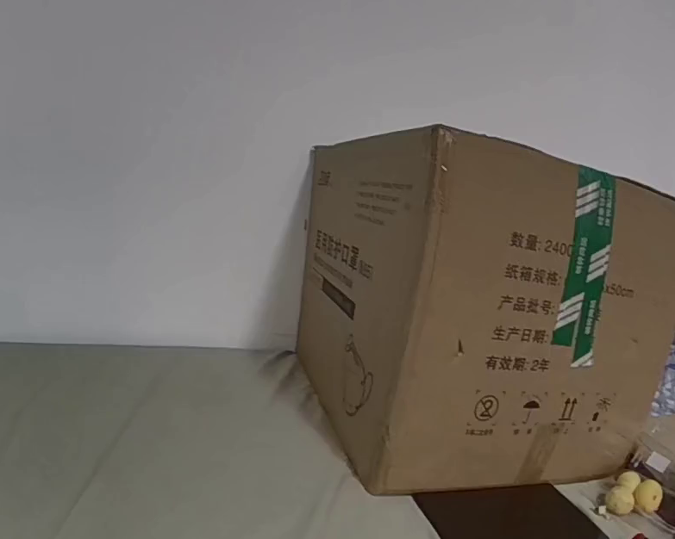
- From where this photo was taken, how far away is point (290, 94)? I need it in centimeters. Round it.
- approximately 110 centimeters
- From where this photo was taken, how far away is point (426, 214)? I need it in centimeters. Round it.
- approximately 59 centimeters
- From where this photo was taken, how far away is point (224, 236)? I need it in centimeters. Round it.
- approximately 111 centimeters
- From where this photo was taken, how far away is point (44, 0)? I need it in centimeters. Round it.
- approximately 89 centimeters
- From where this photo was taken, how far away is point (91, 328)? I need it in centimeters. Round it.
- approximately 105 centimeters
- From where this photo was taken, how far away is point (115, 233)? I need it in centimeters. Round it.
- approximately 104 centimeters
